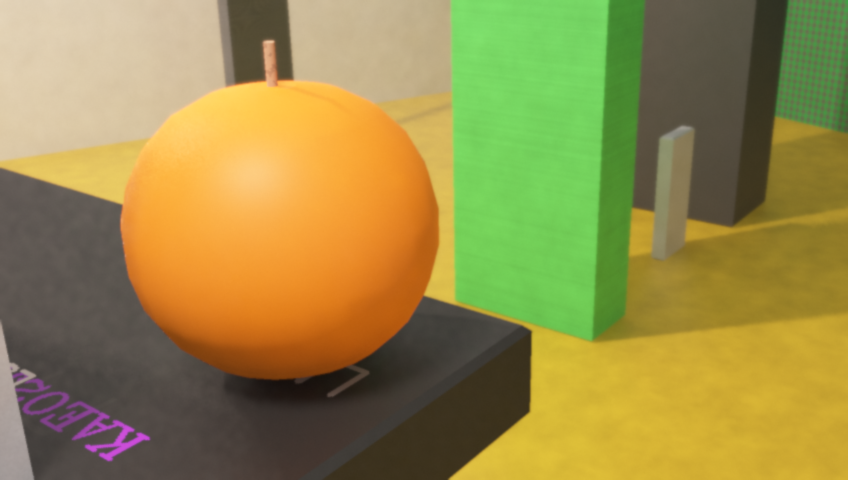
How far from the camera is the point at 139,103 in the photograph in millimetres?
3201

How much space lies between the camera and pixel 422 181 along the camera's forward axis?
0.215 metres

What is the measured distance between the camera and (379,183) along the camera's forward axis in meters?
0.202

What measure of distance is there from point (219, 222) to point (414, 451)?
0.240 feet

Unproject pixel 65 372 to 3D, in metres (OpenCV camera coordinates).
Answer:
(-0.091, 0.034, 0.236)

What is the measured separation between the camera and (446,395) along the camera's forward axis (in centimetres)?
22.7

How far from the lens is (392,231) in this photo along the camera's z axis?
0.666ft

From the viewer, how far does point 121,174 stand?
2.850 m

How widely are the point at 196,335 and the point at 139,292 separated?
20mm

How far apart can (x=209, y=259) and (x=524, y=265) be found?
1.620 m

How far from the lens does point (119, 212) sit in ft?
1.151

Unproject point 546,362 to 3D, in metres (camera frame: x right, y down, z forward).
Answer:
(0.223, 0.223, 1.687)

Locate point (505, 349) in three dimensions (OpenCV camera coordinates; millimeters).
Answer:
(22, 29, 246)

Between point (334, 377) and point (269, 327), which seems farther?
point (334, 377)

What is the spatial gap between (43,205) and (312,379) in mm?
184

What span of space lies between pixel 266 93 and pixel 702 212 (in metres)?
2.248

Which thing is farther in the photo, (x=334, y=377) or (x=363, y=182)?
(x=334, y=377)

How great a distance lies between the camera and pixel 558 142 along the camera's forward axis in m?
1.664

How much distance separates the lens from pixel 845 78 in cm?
306.0

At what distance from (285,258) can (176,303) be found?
0.028 m
